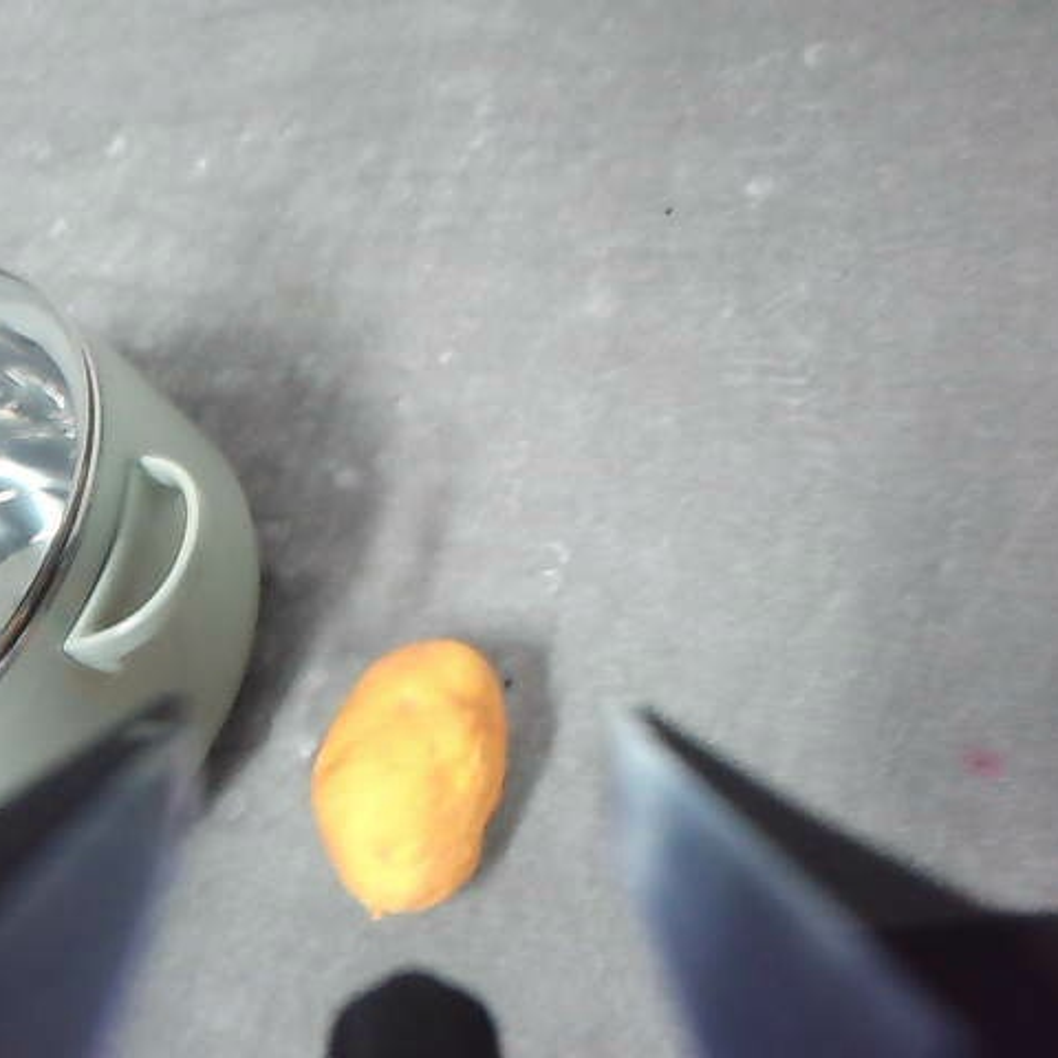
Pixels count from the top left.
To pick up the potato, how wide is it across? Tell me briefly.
Probably around 7 cm.

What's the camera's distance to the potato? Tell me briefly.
Roughly 33 cm from the viewpoint.

